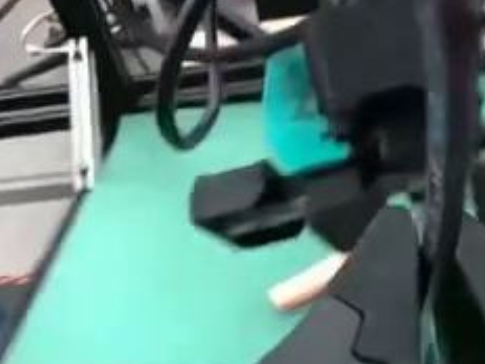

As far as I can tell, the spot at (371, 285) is 75 mm from the camera.
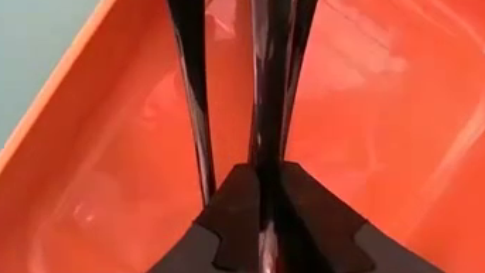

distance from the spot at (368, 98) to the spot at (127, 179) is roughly 92 mm
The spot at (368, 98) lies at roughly 165 mm from the camera.
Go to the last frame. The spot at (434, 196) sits 168 mm from the camera.
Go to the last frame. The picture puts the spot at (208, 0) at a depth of 159 mm.
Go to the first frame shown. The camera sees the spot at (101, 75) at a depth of 743 mm.
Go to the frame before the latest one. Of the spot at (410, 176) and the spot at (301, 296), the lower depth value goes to the spot at (410, 176).
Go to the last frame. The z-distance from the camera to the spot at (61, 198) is 167 mm.
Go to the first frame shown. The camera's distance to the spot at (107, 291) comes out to 580 mm.
